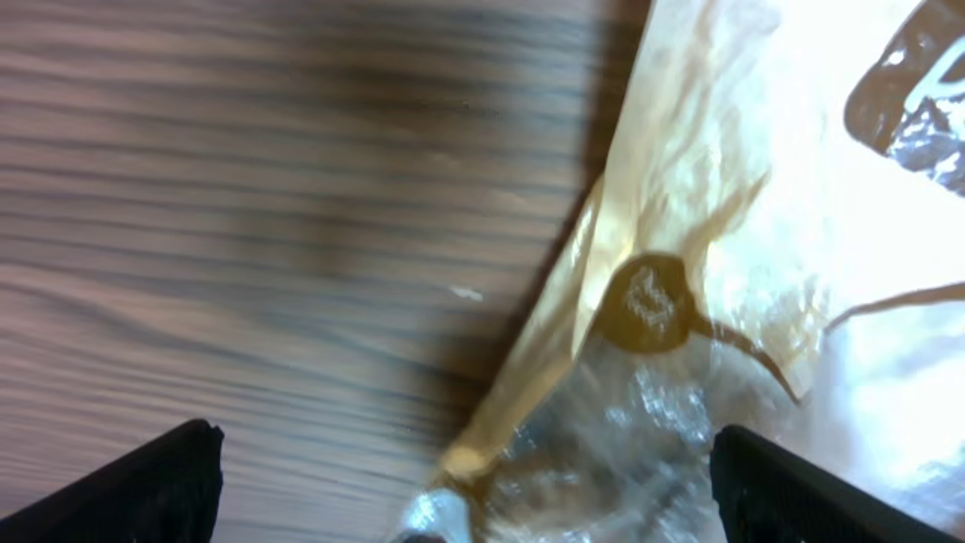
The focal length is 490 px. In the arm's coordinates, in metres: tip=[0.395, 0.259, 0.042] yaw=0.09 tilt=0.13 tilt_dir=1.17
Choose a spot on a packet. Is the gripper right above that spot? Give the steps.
Packet: pixel (769, 225)
Where the gripper would land: (468, 344)
Gap right in the picture ≈ 0.080 m
Gap up in the picture ≈ 0.035 m
Picture right, in the arm's axes = (cos(yaw), sin(yaw)) = (cos(0.09), sin(0.09)) = (0.996, 0.090)
Picture up, in the arm's axes = (-sin(yaw), cos(yaw)) = (-0.090, 0.996)
Move = gap right × picture right + gap up × picture up = 0.080 × (0.996, 0.090) + 0.035 × (-0.090, 0.996) = (0.077, 0.042) m
Target = tip + move = (0.395, 0.259) + (0.077, 0.042) = (0.472, 0.301) m
Distance to move = √(0.077² + 0.042²) = 0.088 m
Lined up (within 0.02 m)? 0.088 ≥ 0.02, so no
